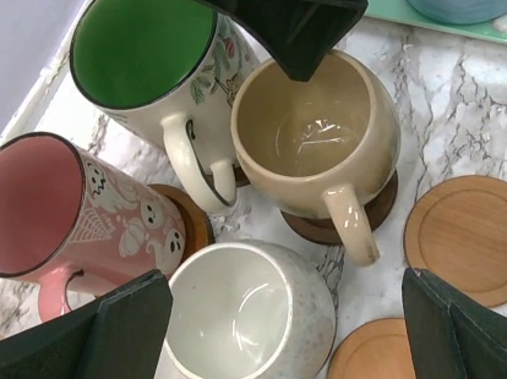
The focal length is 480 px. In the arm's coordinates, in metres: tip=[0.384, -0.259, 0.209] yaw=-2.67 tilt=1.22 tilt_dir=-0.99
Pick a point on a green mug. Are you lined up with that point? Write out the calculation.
Green mug: pixel (145, 43)
Going straight down, the gripper lands at: (374, 334)
Gap right in the picture ≈ -0.141 m
Gap up in the picture ≈ 0.199 m
Picture right, in the arm's axes = (cos(yaw), sin(yaw)) = (cos(-2.67), sin(-2.67)) = (-0.891, -0.454)
Picture up, in the arm's axes = (-sin(yaw), cos(yaw)) = (0.454, -0.891)
Move = gap right * picture right + gap up * picture up = -0.141 * (-0.891, -0.454) + 0.199 * (0.454, -0.891) = (0.216, -0.113) m
New position = tip + move = (0.384, -0.259) + (0.216, -0.113) = (0.600, -0.372) m
Length of the move = sqrt(0.216^2 + (-0.113)^2) = 0.244 m
Lined up (within 0.02 m)? 0.244 >= 0.02, so no
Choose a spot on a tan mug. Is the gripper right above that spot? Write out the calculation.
Tan mug: pixel (310, 128)
Going straight down, the gripper lands at: (374, 334)
Gap right in the picture ≈ -0.028 m
Gap up in the picture ≈ 0.129 m
Picture right, in the arm's axes = (cos(yaw), sin(yaw)) = (cos(-2.67), sin(-2.67)) = (-0.891, -0.454)
Picture up, in the arm's axes = (-sin(yaw), cos(yaw)) = (0.454, -0.891)
Move = gap right * picture right + gap up * picture up = -0.028 * (-0.891, -0.454) + 0.129 * (0.454, -0.891) = (0.084, -0.102) m
New position = tip + move = (0.384, -0.259) + (0.084, -0.102) = (0.468, -0.361) m
Length of the move = sqrt(0.084^2 + (-0.102)^2) = 0.132 m
Lined up (within 0.02 m)? 0.132 >= 0.02, so no
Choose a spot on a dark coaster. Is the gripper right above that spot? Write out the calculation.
Dark coaster: pixel (385, 204)
Going straight down, the gripper lands at: (374, 334)
Gap right in the picture ≈ 0.012 m
Gap up in the picture ≈ 0.088 m
Picture right, in the arm's axes = (cos(yaw), sin(yaw)) = (cos(-2.67), sin(-2.67)) = (-0.891, -0.454)
Picture up, in the arm's axes = (-sin(yaw), cos(yaw)) = (0.454, -0.891)
Move = gap right * picture right + gap up * picture up = 0.012 * (-0.891, -0.454) + 0.088 * (0.454, -0.891) = (0.029, -0.084) m
New position = tip + move = (0.384, -0.259) + (0.029, -0.084) = (0.413, -0.343) m
Length of the move = sqrt(0.029^2 + (-0.084)^2) = 0.089 m
Lined up (within 0.02 m)? 0.089 >= 0.02, so no
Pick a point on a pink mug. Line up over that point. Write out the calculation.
Pink mug: pixel (22, 208)
Going straight down, the gripper lands at: (374, 334)
Gap right in the picture ≈ -0.204 m
Gap up in the picture ≈ 0.074 m
Picture right, in the arm's axes = (cos(yaw), sin(yaw)) = (cos(-2.67), sin(-2.67)) = (-0.891, -0.454)
Picture up, in the arm's axes = (-sin(yaw), cos(yaw)) = (0.454, -0.891)
Move = gap right * picture right + gap up * picture up = -0.204 * (-0.891, -0.454) + 0.074 * (0.454, -0.891) = (0.215, 0.027) m
New position = tip + move = (0.384, -0.259) + (0.215, 0.027) = (0.599, -0.232) m
Length of the move = sqrt(0.215^2 + 0.027^2) = 0.217 m
Lined up to begin with (within 0.02 m)? 0.217 >= 0.02, so no
